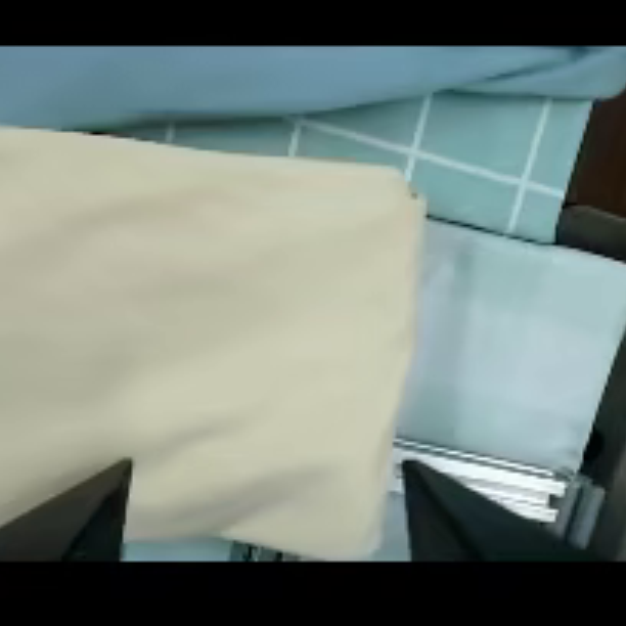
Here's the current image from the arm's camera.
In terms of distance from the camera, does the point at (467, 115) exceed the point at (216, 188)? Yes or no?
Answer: yes
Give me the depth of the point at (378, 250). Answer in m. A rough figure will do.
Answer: 0.29 m
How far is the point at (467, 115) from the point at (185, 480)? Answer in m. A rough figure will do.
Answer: 0.20 m
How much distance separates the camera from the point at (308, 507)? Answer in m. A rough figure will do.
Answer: 0.30 m
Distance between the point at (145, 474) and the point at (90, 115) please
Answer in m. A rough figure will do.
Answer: 0.14 m
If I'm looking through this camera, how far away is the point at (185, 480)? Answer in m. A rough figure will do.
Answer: 0.28 m
